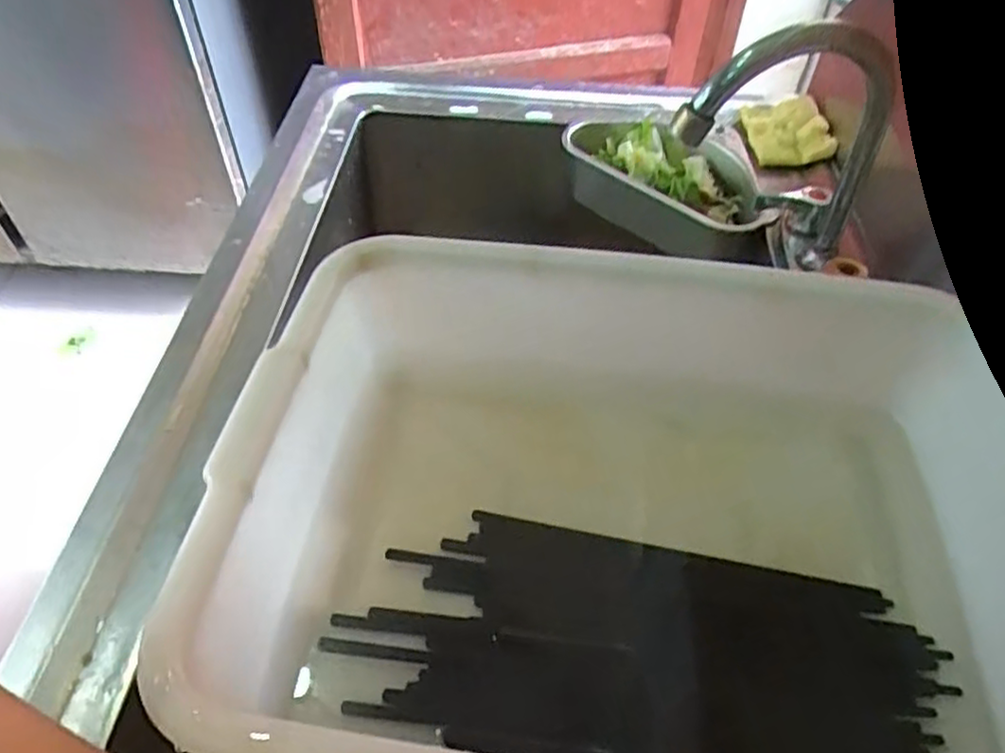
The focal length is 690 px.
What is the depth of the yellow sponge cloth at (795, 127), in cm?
71.0
